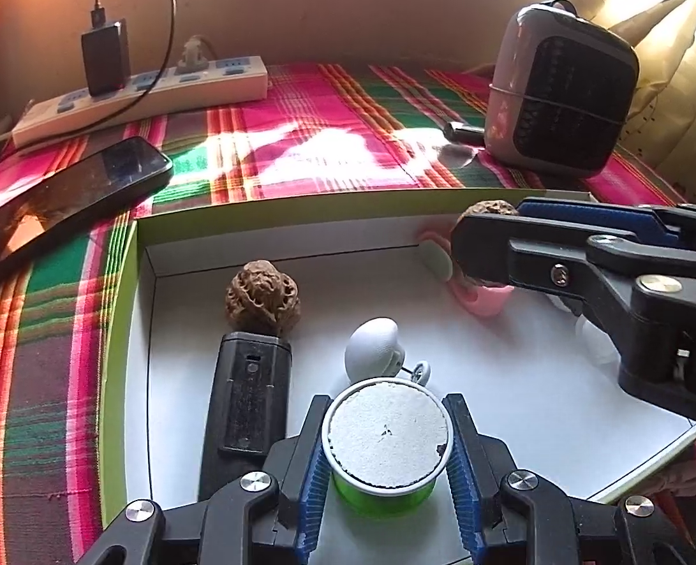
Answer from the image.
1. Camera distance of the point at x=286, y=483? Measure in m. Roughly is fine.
approximately 0.08 m
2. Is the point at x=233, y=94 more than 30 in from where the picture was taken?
no
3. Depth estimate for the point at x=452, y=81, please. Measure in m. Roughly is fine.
approximately 0.44 m
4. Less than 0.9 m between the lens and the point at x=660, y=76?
yes
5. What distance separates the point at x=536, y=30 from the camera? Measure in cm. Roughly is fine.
approximately 20 cm
